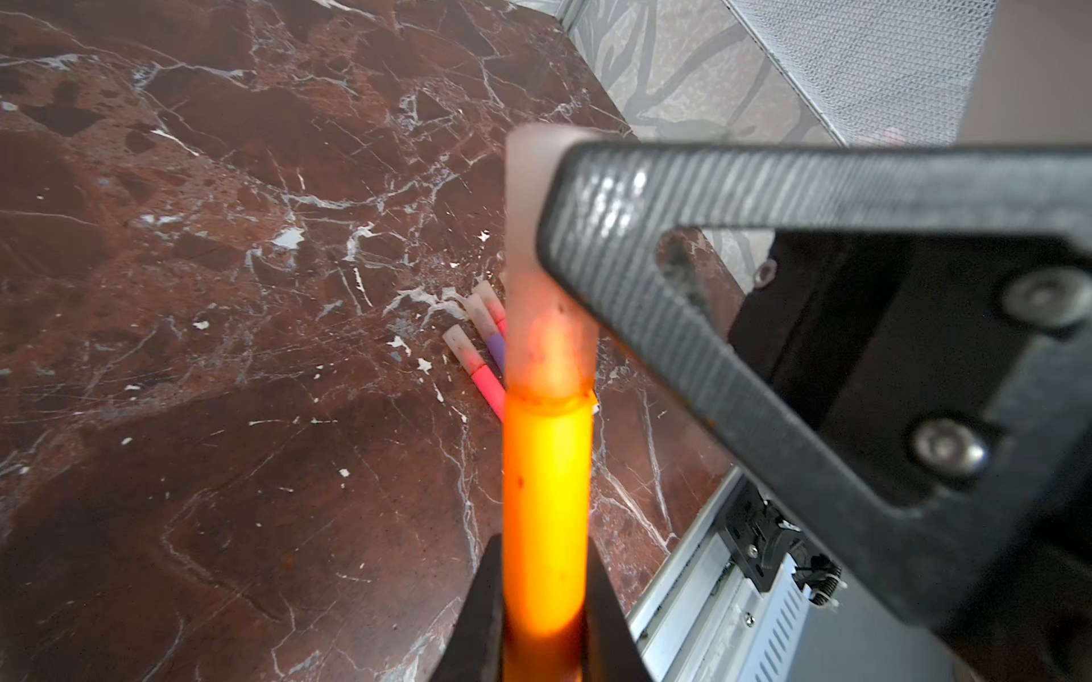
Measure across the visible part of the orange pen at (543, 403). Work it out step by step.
Actual size ≈ 1.4 cm
Endpoints: (506, 403), (593, 403)
Size in the image = 593 − 506 = 87 px
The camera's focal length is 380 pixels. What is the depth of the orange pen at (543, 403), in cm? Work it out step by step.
Distance from the camera = focal length × actual size / size in the image = 380 × 1.4 / 87 = 6.1 cm
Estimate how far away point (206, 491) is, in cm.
19.1
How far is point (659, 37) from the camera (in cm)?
65.2
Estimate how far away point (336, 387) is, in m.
0.243
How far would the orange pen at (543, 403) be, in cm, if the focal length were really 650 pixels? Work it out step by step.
Distance from the camera = focal length × actual size / size in the image = 650 × 1.4 / 87 = 10.5 cm
